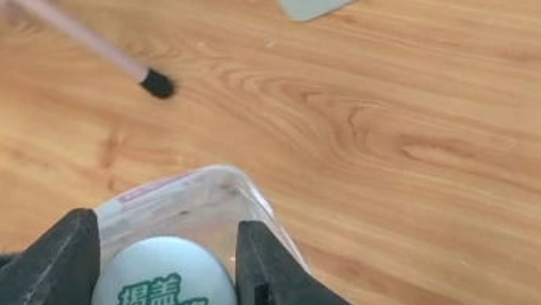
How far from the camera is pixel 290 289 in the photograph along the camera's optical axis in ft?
0.33

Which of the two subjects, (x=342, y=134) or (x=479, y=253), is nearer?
(x=479, y=253)

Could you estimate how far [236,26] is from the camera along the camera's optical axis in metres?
0.56

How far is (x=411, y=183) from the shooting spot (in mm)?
467

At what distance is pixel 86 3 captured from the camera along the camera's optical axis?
0.64 metres

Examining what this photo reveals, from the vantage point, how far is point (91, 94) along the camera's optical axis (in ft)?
1.96

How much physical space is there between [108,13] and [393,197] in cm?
32.1

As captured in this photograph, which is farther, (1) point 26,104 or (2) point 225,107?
(1) point 26,104

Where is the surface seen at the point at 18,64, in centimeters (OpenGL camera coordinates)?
(-24.8, 8.7, -64.5)

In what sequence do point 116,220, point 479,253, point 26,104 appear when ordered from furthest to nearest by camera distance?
1. point 26,104
2. point 479,253
3. point 116,220

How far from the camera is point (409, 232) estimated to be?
1.495 feet

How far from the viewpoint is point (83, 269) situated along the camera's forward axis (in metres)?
0.12

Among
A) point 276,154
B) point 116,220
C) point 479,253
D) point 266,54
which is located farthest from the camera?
point 266,54

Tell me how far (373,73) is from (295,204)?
11.0cm

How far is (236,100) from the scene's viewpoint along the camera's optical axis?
53.9 cm

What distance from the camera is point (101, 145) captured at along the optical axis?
573 millimetres

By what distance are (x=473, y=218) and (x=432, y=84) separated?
0.322 feet

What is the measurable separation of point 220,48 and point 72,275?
46.3 centimetres

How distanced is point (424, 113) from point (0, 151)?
379 mm

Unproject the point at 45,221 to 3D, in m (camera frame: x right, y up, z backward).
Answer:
(-0.193, -0.059, -0.566)

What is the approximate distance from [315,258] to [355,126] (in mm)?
98

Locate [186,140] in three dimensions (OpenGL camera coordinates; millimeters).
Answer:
(-68, 10, -542)

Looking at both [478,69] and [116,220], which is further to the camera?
[478,69]
